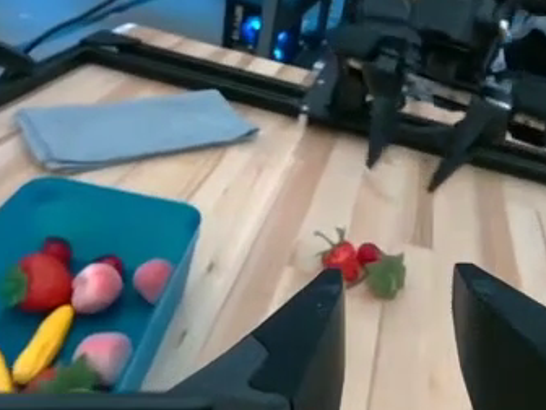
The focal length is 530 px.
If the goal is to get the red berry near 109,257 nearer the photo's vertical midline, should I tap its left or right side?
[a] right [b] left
b
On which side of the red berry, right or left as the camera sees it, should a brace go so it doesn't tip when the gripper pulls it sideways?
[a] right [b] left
a
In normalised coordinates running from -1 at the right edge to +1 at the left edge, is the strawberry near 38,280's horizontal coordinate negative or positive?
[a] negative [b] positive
b
